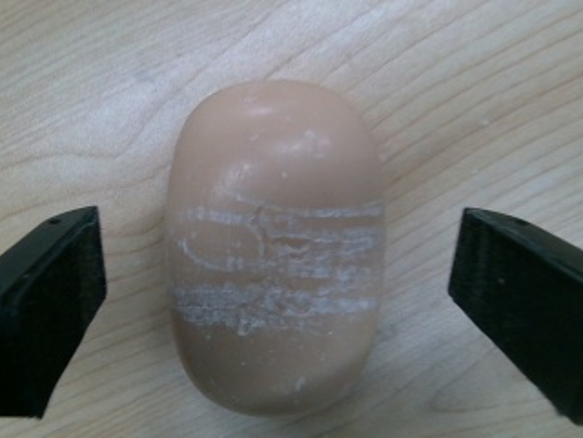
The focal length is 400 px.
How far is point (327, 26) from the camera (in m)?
0.109
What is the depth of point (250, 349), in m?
0.099
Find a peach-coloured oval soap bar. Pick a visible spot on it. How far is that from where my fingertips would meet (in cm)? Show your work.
Where the fingertips would meet: pixel (272, 226), depth ~ 11.2 cm
Peach-coloured oval soap bar: pixel (276, 223), depth ~ 9.3 cm
Forward = object depth - fingertip depth = 9.3 - 11.2 = -1.9 cm
Right of the fingertips ~ -0.1 cm
Down from the fingertips ~ -0.1 cm
Straight-line distance = sqrt(forward**2 + right**2 + down**2) = sqrt((-1.9)**2 + (-0.1)**2 + (-0.1)**2) = 1.9 cm
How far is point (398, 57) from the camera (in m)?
0.109
